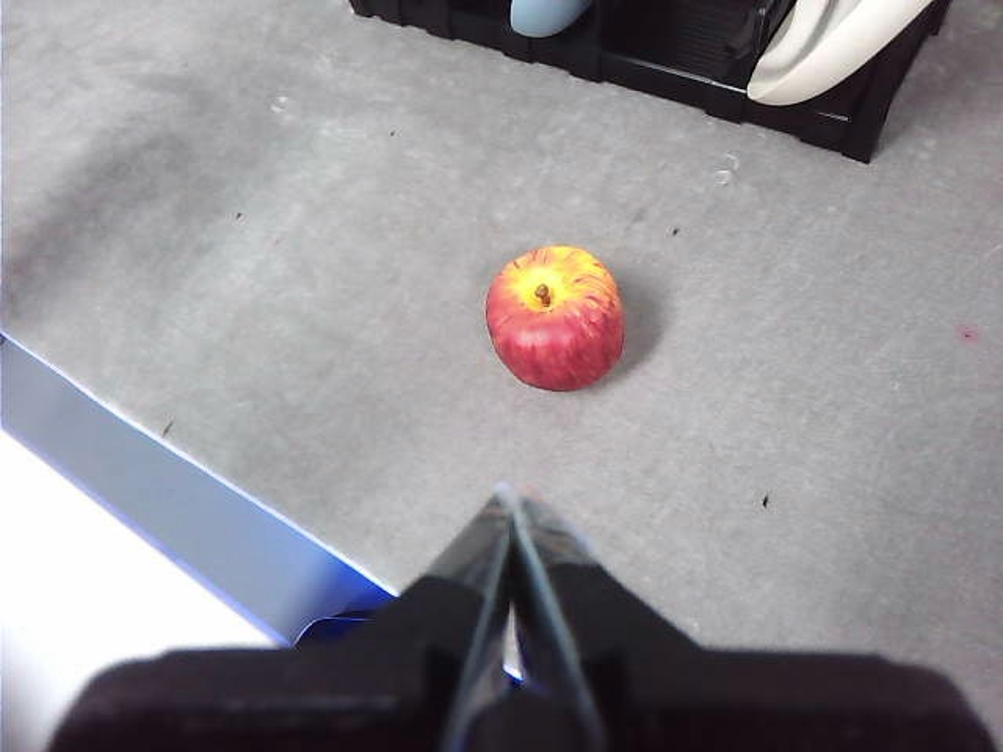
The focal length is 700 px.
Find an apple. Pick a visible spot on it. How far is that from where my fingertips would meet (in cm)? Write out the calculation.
Where the fingertips would meet: pixel (513, 509), depth ≈ 13.4 cm
Apple: pixel (557, 318), depth ≈ 33.7 cm
Ahead = object depth - fingertip depth = 33.7 - 13.4 = 20.3 cm
Right of the fingertips ≈ 2.1 cm
Down from the fingertips ≈ -5.2 cm
Total distance = √(ahead² + right² + down²) = √(20.3² + 2.1² + (-5.2)²) = 21.1 cm
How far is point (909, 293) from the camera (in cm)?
37.2
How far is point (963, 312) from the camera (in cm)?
36.2
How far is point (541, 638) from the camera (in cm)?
9.6
